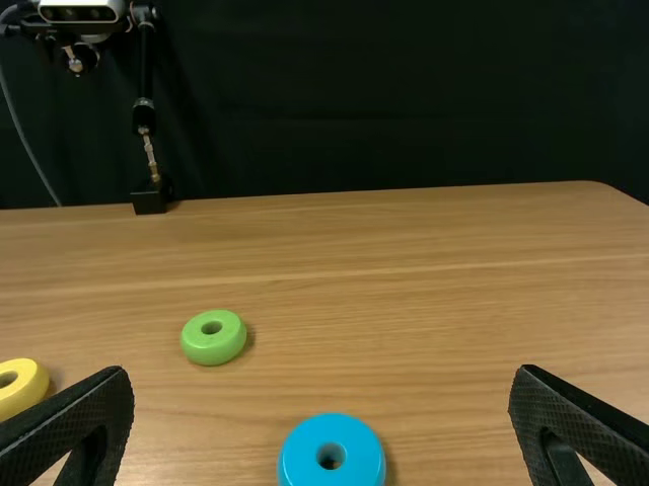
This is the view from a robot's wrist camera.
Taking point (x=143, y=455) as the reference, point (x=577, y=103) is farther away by 40.7 centimetres.
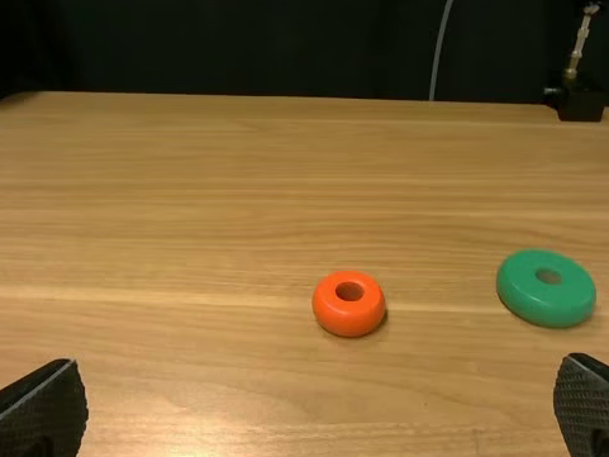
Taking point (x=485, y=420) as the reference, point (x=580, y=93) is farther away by 28.8 centimetres.
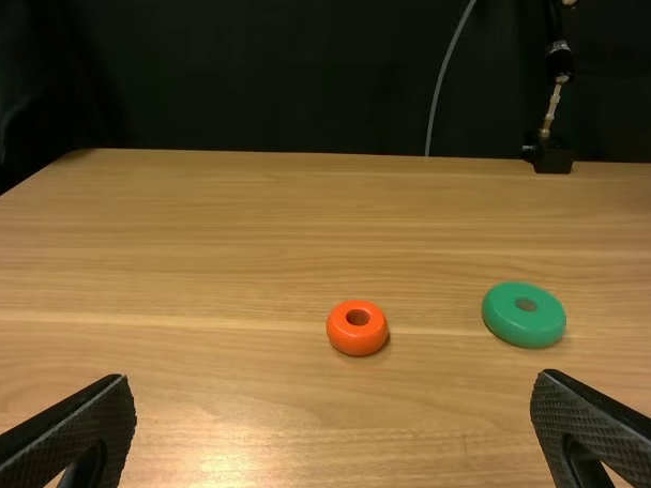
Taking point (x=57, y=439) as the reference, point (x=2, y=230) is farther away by 36.1 centimetres.
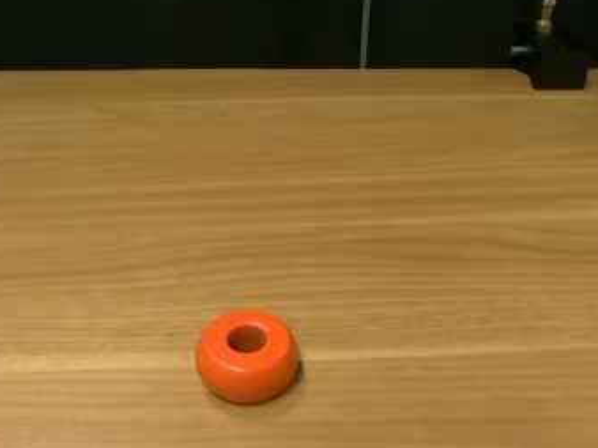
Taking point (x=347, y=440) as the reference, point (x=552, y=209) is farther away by 14.9 centimetres.
